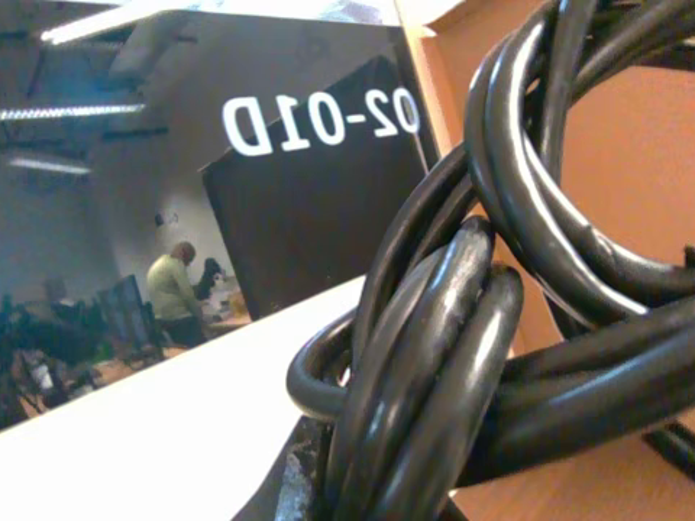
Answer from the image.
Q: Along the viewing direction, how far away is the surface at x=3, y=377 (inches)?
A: 18.5 in.
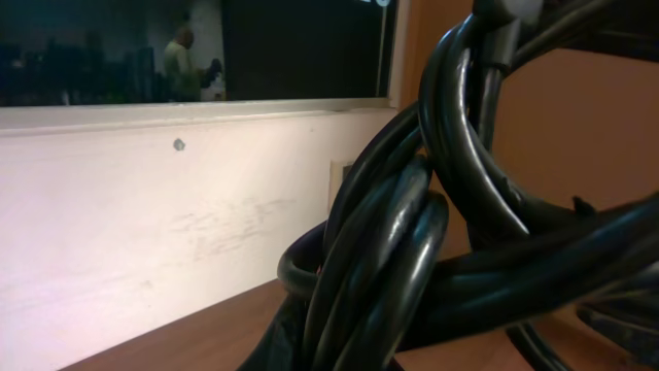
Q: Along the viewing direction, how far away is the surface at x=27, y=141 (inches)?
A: 16.5 in.
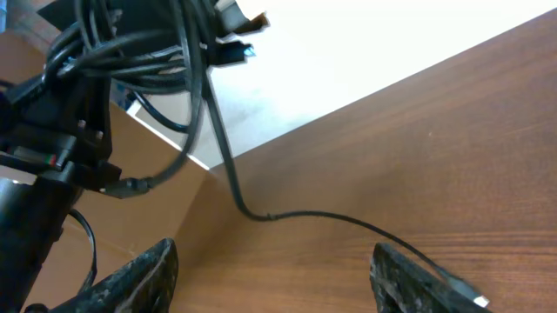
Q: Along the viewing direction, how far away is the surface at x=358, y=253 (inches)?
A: 18.0 in.
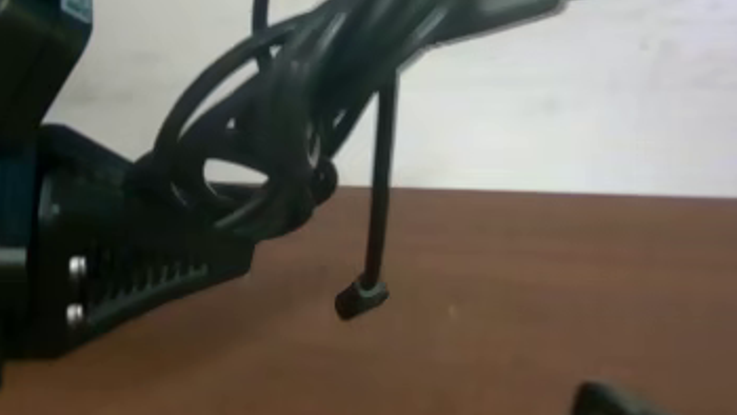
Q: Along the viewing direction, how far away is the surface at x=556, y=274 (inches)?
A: 24.7 in.
